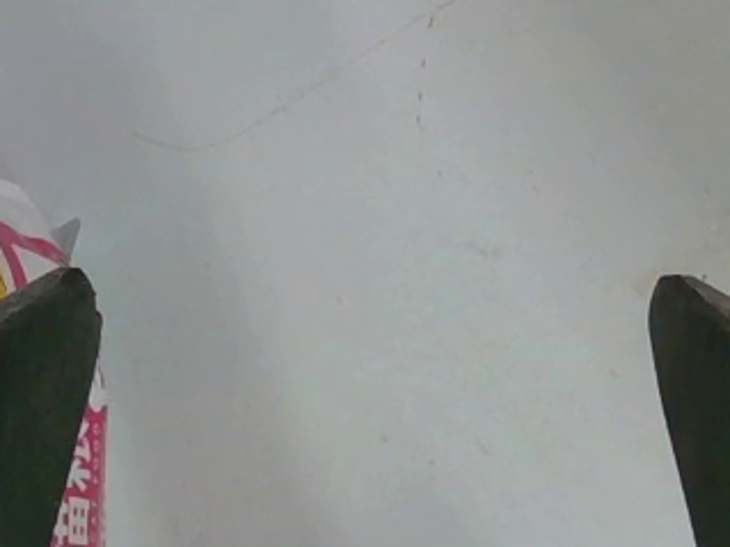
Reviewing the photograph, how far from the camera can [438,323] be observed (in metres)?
0.383

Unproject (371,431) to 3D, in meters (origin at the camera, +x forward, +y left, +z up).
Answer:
(0.379, -0.003, -0.059)

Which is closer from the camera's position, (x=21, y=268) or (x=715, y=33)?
(x=21, y=268)

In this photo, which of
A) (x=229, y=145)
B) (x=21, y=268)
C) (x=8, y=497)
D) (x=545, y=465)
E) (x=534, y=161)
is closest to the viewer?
(x=8, y=497)

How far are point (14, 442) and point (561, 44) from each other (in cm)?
32.6

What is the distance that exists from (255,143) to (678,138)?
17.4cm

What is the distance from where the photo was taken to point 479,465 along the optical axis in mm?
368

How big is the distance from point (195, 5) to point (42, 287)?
1.081 ft

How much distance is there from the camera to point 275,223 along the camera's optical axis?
407 mm

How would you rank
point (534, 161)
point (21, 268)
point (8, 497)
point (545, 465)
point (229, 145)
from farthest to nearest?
point (229, 145) > point (534, 161) > point (545, 465) > point (21, 268) > point (8, 497)

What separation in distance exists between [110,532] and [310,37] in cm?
21.8

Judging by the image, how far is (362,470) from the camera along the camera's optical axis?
1.233 feet

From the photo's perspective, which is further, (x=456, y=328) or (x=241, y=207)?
(x=241, y=207)

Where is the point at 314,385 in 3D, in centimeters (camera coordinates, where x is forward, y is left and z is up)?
(38.7, 1.9, -4.3)

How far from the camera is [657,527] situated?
0.351 metres

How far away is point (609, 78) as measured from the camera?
39.2cm

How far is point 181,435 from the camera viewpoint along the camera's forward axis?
393 millimetres

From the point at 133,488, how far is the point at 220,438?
0.128 ft

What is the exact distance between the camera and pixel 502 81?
401mm

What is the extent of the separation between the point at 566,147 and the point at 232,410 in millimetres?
168

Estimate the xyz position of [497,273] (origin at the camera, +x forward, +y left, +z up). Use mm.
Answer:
(383, -51, 1)

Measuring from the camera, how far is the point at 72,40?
449 millimetres

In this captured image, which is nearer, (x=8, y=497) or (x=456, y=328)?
(x=8, y=497)
